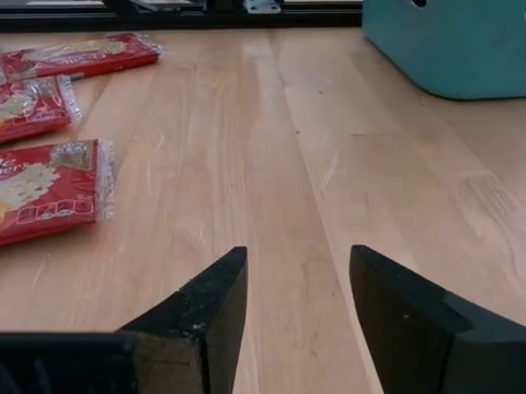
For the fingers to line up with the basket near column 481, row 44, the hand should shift 180 mm to the right.
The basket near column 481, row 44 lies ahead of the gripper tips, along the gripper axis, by 241 mm.
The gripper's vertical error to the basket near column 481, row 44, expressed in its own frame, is 75 mm up.
